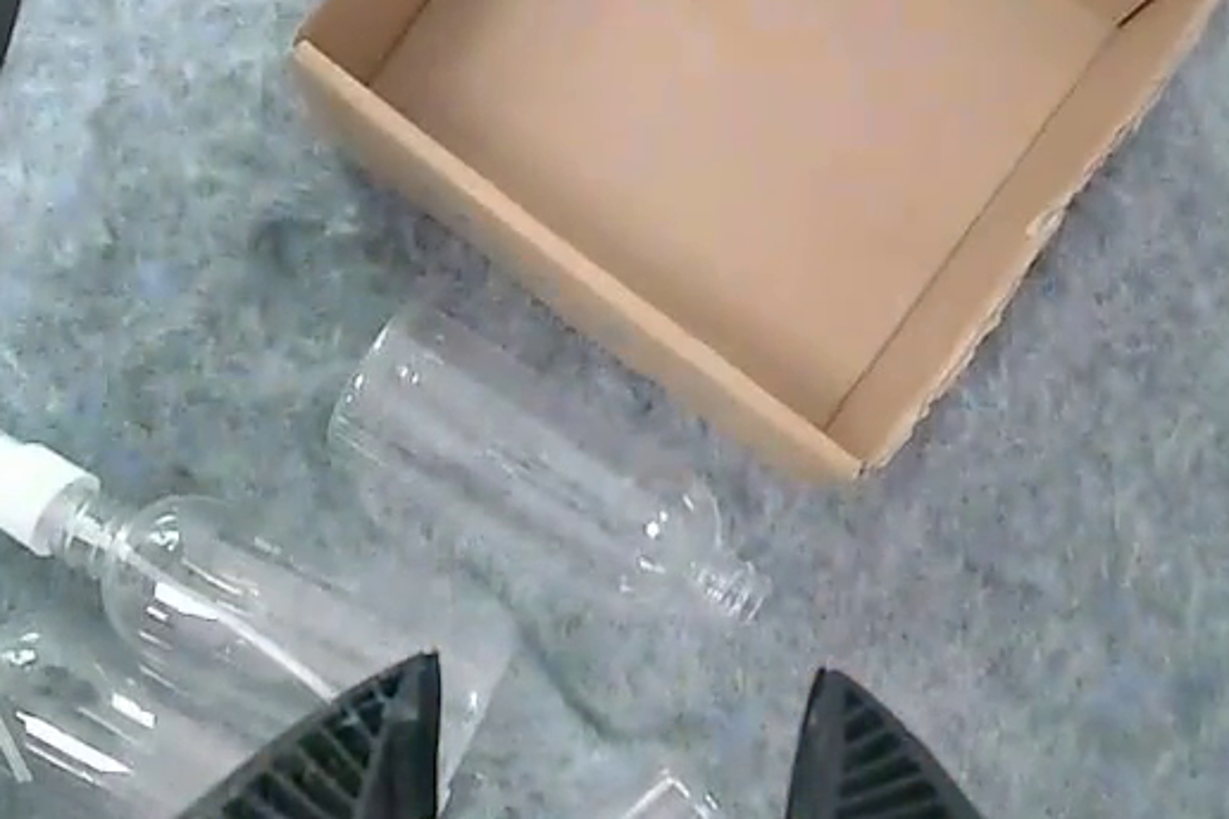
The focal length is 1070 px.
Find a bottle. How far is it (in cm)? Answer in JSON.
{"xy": [460, 448], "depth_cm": 28.3}
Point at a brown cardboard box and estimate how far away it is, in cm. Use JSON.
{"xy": [784, 170], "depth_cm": 28.2}
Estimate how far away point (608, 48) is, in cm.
28.1
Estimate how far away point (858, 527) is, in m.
0.286
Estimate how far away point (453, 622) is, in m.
0.284
